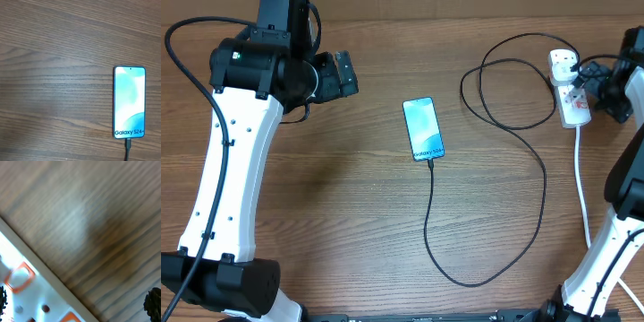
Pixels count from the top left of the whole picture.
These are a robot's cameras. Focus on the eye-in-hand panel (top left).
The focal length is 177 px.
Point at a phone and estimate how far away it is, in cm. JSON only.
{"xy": [129, 102], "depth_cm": 38.6}
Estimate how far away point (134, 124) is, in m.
0.391
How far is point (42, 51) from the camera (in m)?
0.348
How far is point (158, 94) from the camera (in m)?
0.412
